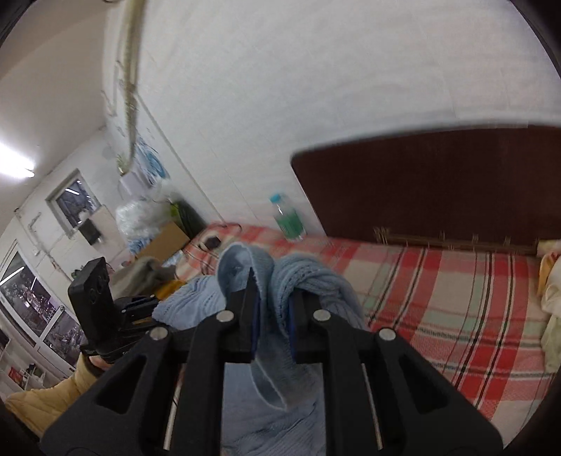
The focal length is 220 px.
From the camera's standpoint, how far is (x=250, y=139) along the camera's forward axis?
54.2 cm

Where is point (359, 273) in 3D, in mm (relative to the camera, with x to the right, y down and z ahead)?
(175, 108, 413)

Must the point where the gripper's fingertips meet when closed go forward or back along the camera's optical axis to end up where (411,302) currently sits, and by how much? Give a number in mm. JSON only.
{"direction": "forward", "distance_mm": 172}

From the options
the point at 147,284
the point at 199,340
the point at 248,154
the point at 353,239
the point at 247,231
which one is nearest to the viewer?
the point at 199,340

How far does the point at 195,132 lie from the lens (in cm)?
68.2

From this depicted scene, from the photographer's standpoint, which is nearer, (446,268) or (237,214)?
(446,268)

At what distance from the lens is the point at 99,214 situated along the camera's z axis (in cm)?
169.9

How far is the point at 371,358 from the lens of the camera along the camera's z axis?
6.2cm

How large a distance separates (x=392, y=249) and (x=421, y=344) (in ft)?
0.719

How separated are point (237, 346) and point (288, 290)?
0.130ft

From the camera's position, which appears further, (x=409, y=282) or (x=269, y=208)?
(x=269, y=208)

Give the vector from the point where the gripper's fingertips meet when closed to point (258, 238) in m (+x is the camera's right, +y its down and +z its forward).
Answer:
(-0.059, 0.026, 0.644)

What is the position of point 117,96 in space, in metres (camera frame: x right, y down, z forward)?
(-0.980, -0.781, 0.910)

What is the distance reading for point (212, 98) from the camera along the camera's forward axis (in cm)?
51.0

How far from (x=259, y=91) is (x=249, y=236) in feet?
1.745

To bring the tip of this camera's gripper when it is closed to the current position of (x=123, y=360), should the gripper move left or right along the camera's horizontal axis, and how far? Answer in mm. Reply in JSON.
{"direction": "left", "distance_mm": 53}

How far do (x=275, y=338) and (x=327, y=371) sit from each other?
0.051m

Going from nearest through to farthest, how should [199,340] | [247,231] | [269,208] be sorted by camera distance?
1. [199,340]
2. [269,208]
3. [247,231]

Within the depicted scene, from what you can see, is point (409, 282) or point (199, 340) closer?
point (199, 340)

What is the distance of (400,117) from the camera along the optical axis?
26.8 centimetres

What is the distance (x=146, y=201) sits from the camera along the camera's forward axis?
1.150 meters

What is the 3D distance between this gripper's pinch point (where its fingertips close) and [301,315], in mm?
47

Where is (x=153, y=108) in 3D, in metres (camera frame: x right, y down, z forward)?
(-0.535, -0.499, 0.749)

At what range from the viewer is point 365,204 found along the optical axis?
41.4cm

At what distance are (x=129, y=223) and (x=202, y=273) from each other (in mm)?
740

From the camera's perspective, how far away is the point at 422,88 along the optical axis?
21.1 cm

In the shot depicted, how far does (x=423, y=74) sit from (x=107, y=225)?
99.05 inches
